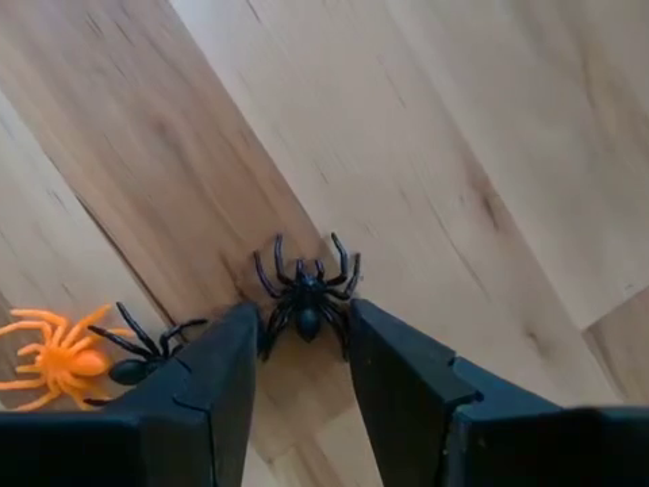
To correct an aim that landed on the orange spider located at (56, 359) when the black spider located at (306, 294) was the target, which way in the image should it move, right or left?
Right

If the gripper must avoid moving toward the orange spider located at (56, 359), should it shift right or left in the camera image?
Right

